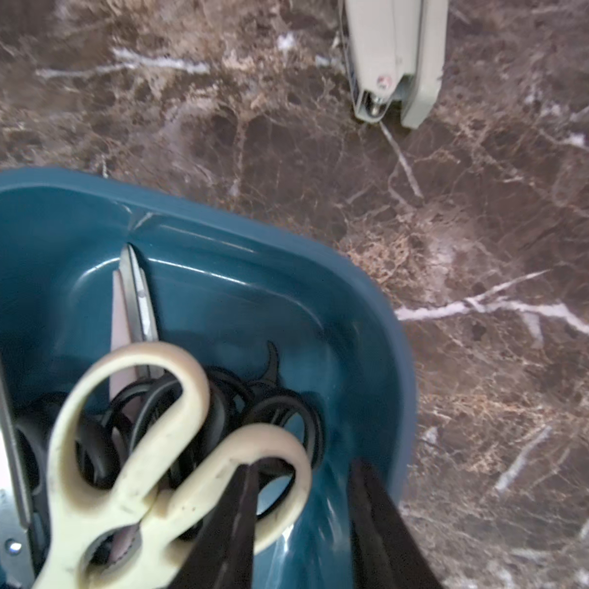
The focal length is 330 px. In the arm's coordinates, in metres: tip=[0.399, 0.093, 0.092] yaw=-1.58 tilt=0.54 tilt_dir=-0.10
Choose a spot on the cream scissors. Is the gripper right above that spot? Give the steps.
Cream scissors: pixel (90, 512)
Going straight down, the gripper lands at: (308, 458)
Offset right in the picture ≈ -0.074 m
Offset up in the picture ≈ -0.017 m
Picture right, in the arm's axes = (cos(yaw), sin(yaw)) = (cos(-1.58), sin(-1.58)) = (-0.009, -1.000)
Picture up, in the arm's axes = (-sin(yaw), cos(yaw)) = (1.000, -0.009)
Move = offset right × picture right + offset up × picture up = -0.074 × (-0.009, -1.000) + (-0.017) × (1.000, -0.009) = (-0.016, 0.074) m
Target = tip + move = (0.399, 0.093) + (-0.016, 0.074) = (0.383, 0.167) m
Distance to move = √((-0.016)² + 0.074²) = 0.076 m
Lined up (within 0.02 m)? 0.076 ≥ 0.02, so no
